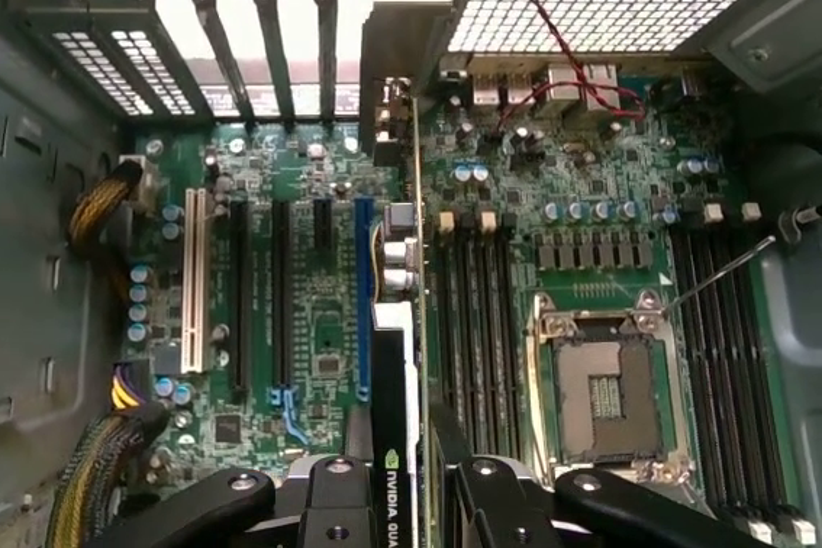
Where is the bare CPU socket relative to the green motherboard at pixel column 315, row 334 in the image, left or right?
right
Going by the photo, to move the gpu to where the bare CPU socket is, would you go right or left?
right
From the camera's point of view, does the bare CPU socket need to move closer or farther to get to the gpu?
closer
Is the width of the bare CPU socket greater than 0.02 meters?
yep
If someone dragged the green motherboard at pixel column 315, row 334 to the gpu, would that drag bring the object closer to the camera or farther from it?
closer
